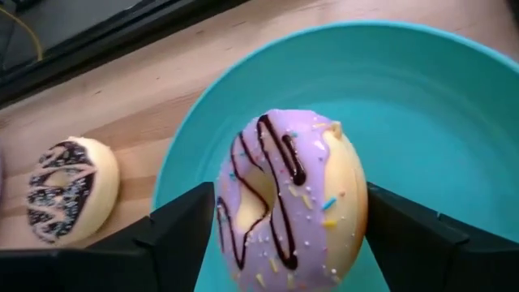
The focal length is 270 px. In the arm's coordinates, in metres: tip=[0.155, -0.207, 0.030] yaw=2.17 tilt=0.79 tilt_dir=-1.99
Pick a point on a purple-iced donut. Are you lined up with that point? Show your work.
Purple-iced donut: at (284, 195)
Going straight down, the gripper lands at: (289, 192)
Offset right in the picture: about 0.009 m
Offset up in the picture: about -0.003 m
Picture right, in the arm's axes = (cos(yaw), sin(yaw)) = (cos(2.17), sin(2.17)) = (-0.564, 0.826)
Picture up, in the arm's axes = (-sin(yaw), cos(yaw)) = (-0.826, -0.564)
Move = offset right * picture right + offset up * picture up = 0.009 * (-0.564, 0.826) + (-0.003) * (-0.826, -0.564) = (-0.003, 0.009) m
Goal = tip + move = (0.155, -0.207) + (-0.003, 0.009) = (0.152, -0.198) m
Length of the move = sqrt((-0.003)^2 + 0.009^2) = 0.009 m
Lined up (within 0.02 m)? 0.009 < 0.02, so yes
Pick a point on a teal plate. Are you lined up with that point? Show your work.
Teal plate: at (422, 105)
Going straight down, the gripper lands at: (289, 192)
Offset right in the picture: about 0.055 m
Offset up in the picture: about 0.042 m
Picture right, in the arm's axes = (cos(yaw), sin(yaw)) = (cos(2.17), sin(2.17)) = (-0.564, 0.826)
Picture up, in the arm's axes = (-sin(yaw), cos(yaw)) = (-0.826, -0.564)
Move = offset right * picture right + offset up * picture up = 0.055 * (-0.564, 0.826) + 0.042 * (-0.826, -0.564) = (-0.066, 0.022) m
Goal = tip + move = (0.155, -0.207) + (-0.066, 0.022) = (0.089, -0.185) m
Length of the move = sqrt((-0.066)^2 + 0.022^2) = 0.070 m
Lined up (within 0.02 m)? 0.070 >= 0.02, so no
